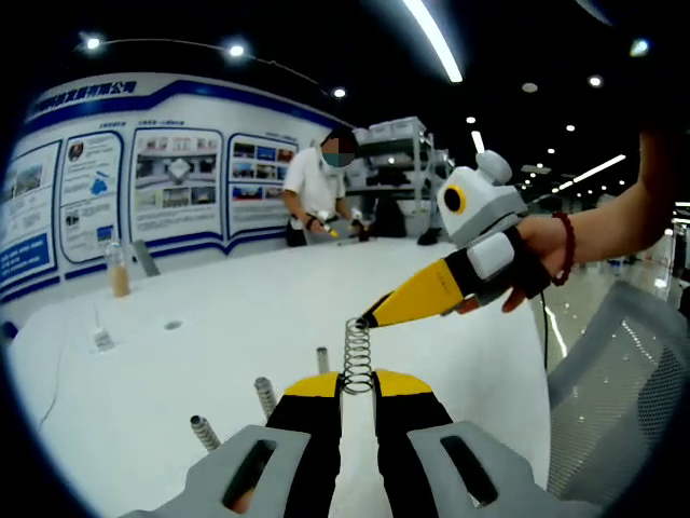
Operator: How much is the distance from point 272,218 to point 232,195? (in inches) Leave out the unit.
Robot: 22.7
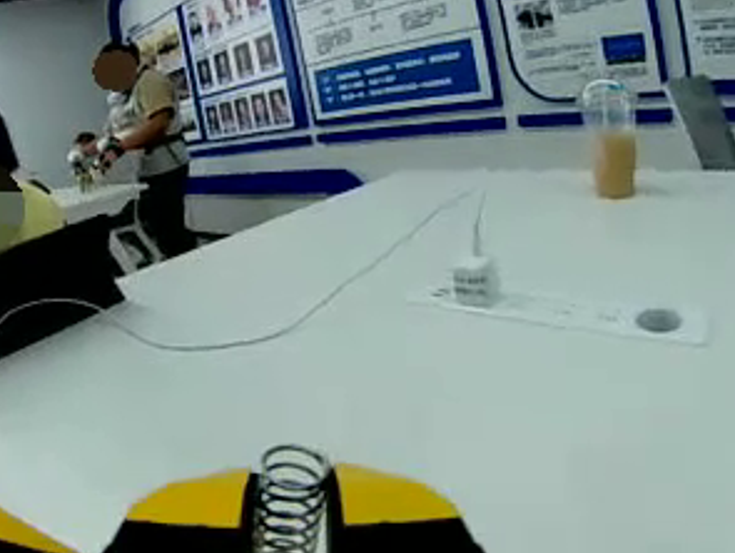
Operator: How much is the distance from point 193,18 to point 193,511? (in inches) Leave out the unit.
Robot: 153.4
